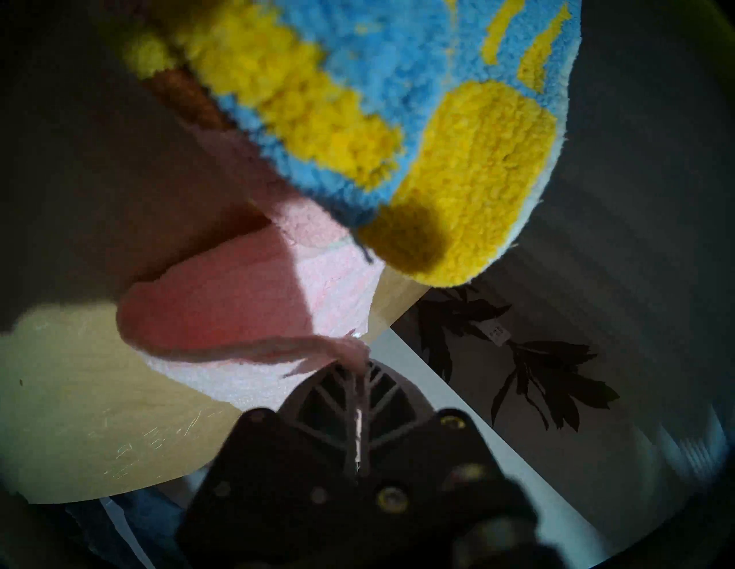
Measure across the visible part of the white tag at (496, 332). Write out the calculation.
Real span ≈ 12.0 cm
Opposite edges: (485, 321), (505, 341)
Span in pixels = √((505 − 485)² + (341 − 321)²) = 28 px
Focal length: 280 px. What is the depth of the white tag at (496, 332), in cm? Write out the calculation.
Depth = focal length × real span / span in pixels = 280 × 12.0 / 28 = 120.0 cm
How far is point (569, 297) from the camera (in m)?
1.03
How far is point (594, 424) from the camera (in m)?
1.18
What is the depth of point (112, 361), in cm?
11.3
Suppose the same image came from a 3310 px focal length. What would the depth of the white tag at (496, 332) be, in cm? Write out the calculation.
Depth = focal length × real span / span in pixels = 3310 × 12.0 / 28 = 1418.6 cm
